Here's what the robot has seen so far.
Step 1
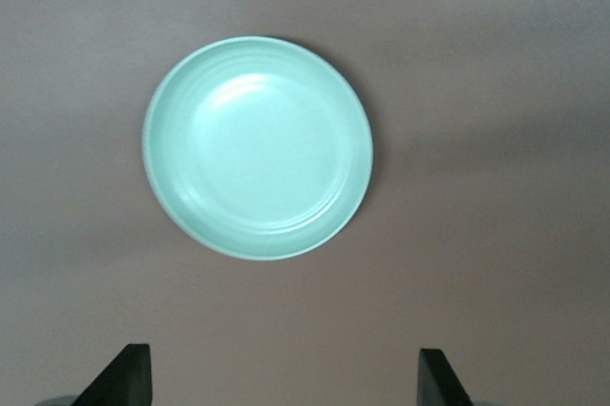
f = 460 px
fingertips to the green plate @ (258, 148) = 0.277 metres
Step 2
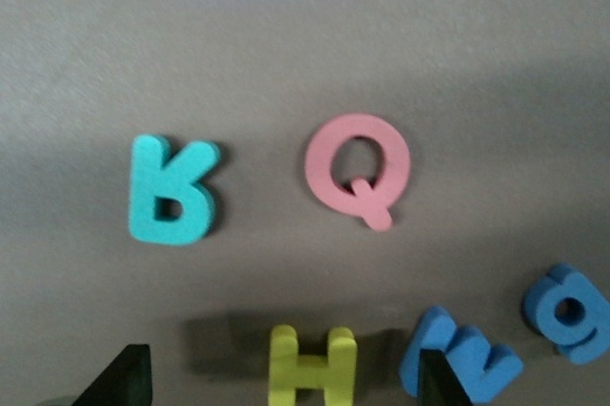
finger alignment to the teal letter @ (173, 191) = left: 0.033 metres and up: 0.067 metres
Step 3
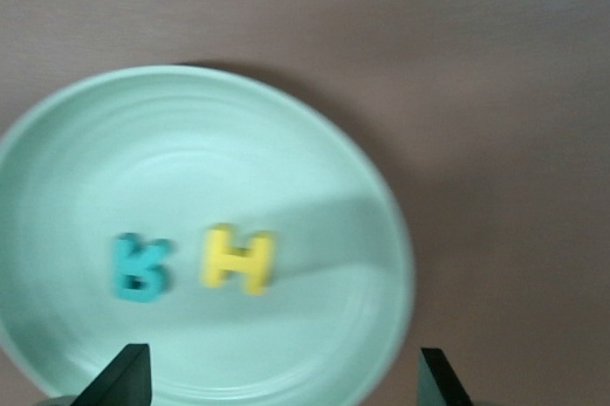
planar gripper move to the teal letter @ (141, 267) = left: 0.075 metres and up: 0.024 metres
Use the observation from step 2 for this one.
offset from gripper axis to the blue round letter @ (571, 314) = right: 0.099 metres and up: 0.023 metres
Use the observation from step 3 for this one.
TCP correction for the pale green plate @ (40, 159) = left: 0.113 metres and up: 0.076 metres
